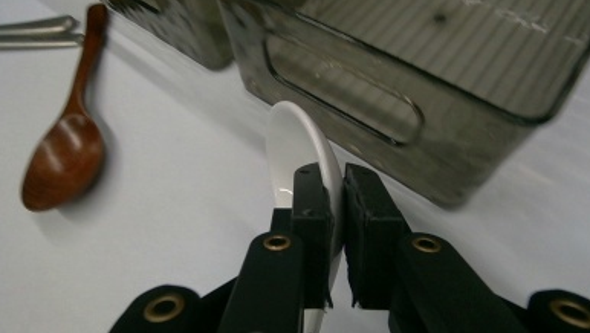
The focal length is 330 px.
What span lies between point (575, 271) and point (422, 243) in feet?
0.43

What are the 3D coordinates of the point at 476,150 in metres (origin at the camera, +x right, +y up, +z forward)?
(0.068, 0.006, 0.123)

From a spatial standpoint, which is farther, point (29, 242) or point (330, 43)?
point (29, 242)

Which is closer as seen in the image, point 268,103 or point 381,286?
point 381,286

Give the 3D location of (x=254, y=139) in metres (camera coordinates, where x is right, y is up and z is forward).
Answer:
(-0.024, 0.016, 0.195)

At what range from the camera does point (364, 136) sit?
16.3 centimetres

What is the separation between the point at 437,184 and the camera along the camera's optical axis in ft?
0.51

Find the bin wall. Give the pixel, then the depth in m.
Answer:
(404, 96), 0.125 m

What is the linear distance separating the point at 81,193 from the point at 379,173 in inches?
6.54

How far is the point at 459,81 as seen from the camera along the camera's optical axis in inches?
7.95

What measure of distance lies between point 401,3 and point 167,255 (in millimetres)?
228

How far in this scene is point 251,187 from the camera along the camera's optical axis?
0.18 meters

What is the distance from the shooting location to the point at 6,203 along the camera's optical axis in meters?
0.19

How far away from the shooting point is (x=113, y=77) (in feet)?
0.76

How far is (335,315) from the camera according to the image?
0.14 m

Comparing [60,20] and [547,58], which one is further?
[60,20]

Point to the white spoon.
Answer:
[294, 135]

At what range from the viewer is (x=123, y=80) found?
0.23 meters

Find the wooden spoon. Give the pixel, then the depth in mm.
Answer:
(63,153), 188 mm

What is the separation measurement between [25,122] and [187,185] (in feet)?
0.42
